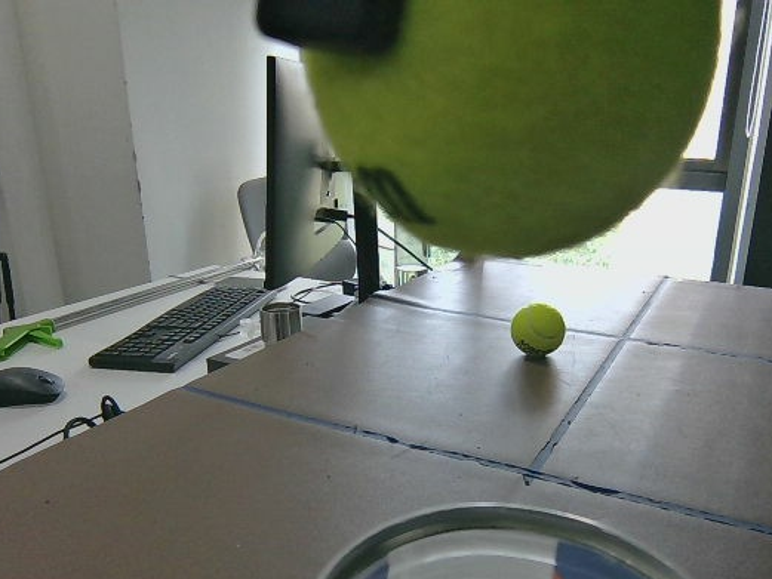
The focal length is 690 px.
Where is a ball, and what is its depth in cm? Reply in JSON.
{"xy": [510, 104], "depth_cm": 11.3}
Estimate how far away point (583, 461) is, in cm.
61.4
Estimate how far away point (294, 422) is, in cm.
67.5
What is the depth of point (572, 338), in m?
0.935
